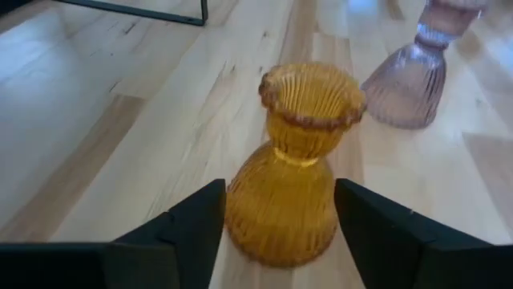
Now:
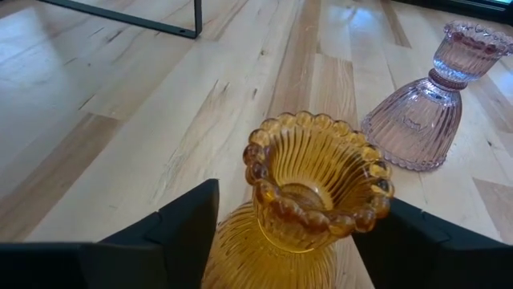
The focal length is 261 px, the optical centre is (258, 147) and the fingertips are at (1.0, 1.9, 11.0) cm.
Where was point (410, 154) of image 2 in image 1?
[402, 114]
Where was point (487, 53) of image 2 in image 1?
[462, 14]
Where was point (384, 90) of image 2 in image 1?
[378, 61]
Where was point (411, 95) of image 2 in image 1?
[400, 61]
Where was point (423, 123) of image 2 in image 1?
[412, 85]
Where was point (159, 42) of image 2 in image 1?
[171, 31]
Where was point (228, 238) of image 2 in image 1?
[246, 180]
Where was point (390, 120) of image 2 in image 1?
[383, 85]
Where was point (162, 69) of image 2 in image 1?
[176, 54]
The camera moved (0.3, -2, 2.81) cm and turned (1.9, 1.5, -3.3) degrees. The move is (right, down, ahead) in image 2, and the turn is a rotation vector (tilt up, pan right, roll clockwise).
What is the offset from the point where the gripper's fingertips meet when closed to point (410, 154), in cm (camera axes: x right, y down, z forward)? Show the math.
Same point in image 1: (402, 114)
Lens distortion: small
Without the rotation = (402, 114) rotated by (-1.9, -1.5, 3.3) degrees = (394, 131)
Shift in y = 131 - 154 = -23 px
Pixels from centre = 131 - 147 = -16 px
Depth = (focal length * move down - pixels from centre * move ahead) / shift = (261 * (-2) - (-16) * 2.81) / (-23) = (-522 - (-44.96)) / (-23) = -477.04 / (-23) = 20.7 cm
Right of the camera: about 12.2 cm
Down from the camera: about 0.5 cm
From the fingertips = (right, down, depth) - fingertips = (12.2, 0.5, 20.7) - (1.0, 1.9, 11.0) = (11.2, -1.4, 9.7) cm
Between the fingers? no
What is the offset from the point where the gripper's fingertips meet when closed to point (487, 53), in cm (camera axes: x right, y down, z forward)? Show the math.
Same point in image 1: (462, 14)
Lens distortion: small
Without the rotation = (462, 14) rotated by (-1.9, -1.5, 3.3) degrees = (455, 38)
Shift in x = 455 - 487 = -32 px
Pixels from centre = 455 - 258 = 197 px
Depth = (focal length * move right - pixels from centre * move ahead) / shift = (261 * 0.3 - 197 * 2.81) / (-32) = (78.3 - 553.57) / (-32) = -475.27 / (-32) = 14.9 cm
Right of the camera: about 13.3 cm
Down from the camera: about -5.5 cm
From the fingertips = (right, down, depth) - fingertips = (13.3, -5.5, 14.9) - (1.0, 1.9, 11.0) = (12.3, -7.4, 3.9) cm
Between the fingers? no
